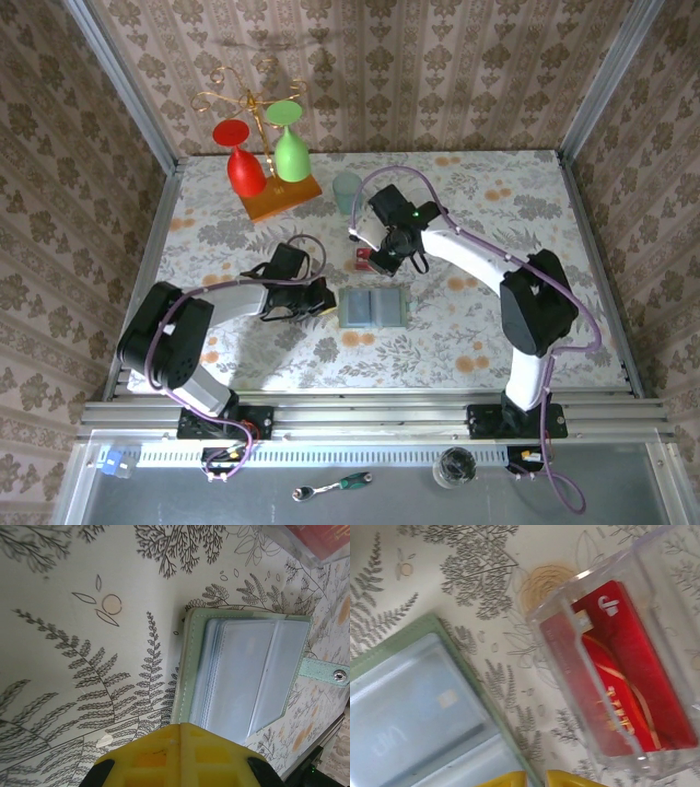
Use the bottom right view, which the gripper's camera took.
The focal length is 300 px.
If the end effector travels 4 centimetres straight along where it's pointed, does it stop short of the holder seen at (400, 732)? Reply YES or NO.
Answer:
YES
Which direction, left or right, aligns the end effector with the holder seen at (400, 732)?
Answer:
Left
